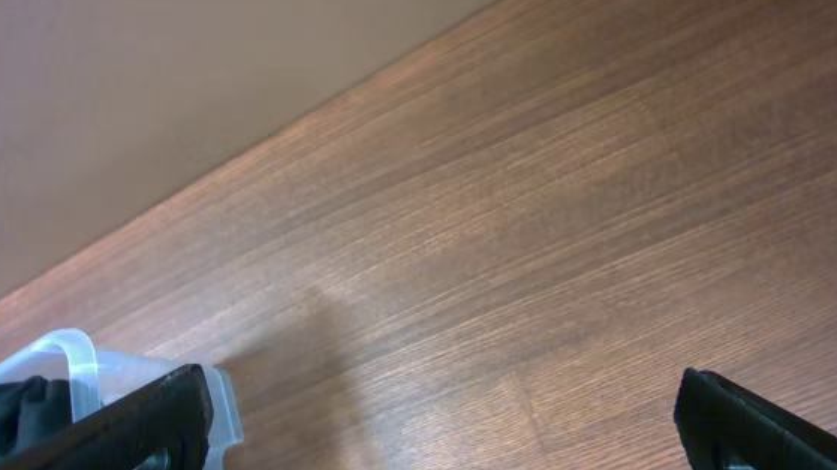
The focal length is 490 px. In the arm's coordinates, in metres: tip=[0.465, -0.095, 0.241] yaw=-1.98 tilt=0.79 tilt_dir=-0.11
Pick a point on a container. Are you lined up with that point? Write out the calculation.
Container: at (105, 373)
Spot straight below the gripper: (560, 379)
Error right in the image ≈ -0.262 m
Error up in the image ≈ 0.000 m
Image right, in the arm's axes = (cos(yaw), sin(yaw)) = (cos(-1.98), sin(-1.98)) = (-0.398, -0.917)
Image up, in the arm's axes = (-sin(yaw), cos(yaw)) = (0.917, -0.398)
Move = error right * image right + error up * image up = -0.262 * (-0.398, -0.917) + 0.000 * (0.917, -0.398) = (0.104, 0.240) m
Target = tip + move = (0.465, -0.095) + (0.104, 0.240) = (0.569, 0.145) m
Distance to move = sqrt(0.104^2 + 0.240^2) = 0.262 m
Lined up (within 0.02 m)? 0.262 >= 0.02, so no
